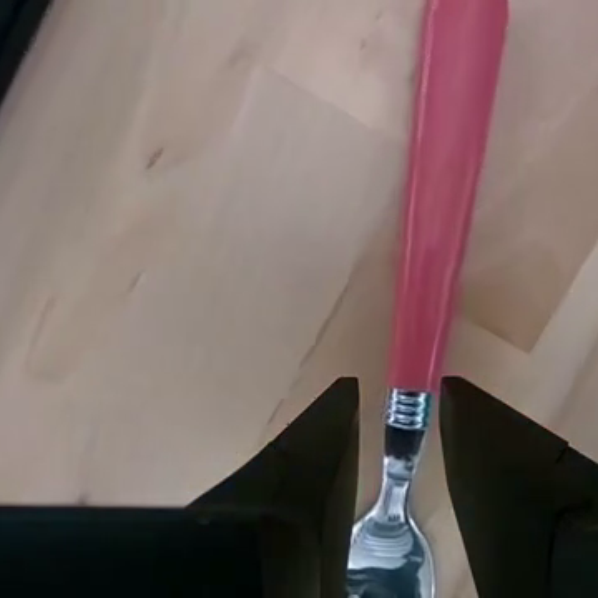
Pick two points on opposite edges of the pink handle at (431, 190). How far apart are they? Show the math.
True size ≈ 1.6 cm
Edge pixels: (407, 187), (474, 198)
Apparent size = √((474 - 407)² + (198 - 187)²) = 68 px
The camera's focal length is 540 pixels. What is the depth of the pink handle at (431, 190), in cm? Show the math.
Depth = focal length · true size / apparent size = 540 · 1.6 / 68 = 12.7 cm
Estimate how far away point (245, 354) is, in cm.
13.6
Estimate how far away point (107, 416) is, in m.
0.139
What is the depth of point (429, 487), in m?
0.135
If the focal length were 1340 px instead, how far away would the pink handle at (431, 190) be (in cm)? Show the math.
Depth = focal length · true size / apparent size = 1340 · 1.6 / 68 = 31.5 cm
